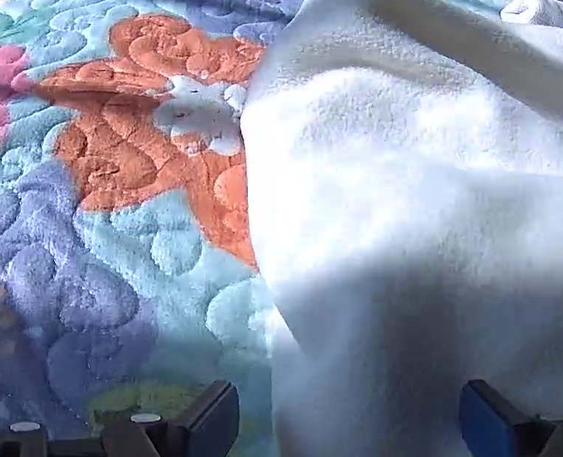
Of the two, the spot at column 24, row 236 and the spot at column 408, row 217, the farther is the spot at column 24, row 236.
The spot at column 284, row 151 is at a depth of 207 mm.
The spot at column 351, row 384 has a depth from the camera of 153 mm.
The spot at column 288, row 88 has a depth from the camera of 222 mm.
The spot at column 32, row 381 sits 175 mm from the camera.
The camera is separated from the spot at column 521, row 58 by 220 mm.
